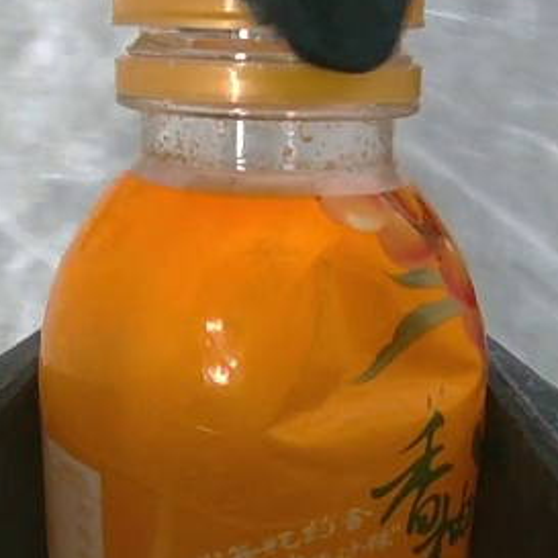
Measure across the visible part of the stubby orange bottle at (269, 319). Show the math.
Physical span ≈ 5.6 cm
Opposite edges: (45, 319), (481, 319)
Apparent span = 481 - 45 = 436 px
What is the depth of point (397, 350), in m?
0.094
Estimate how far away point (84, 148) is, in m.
0.326
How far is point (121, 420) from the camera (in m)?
0.090
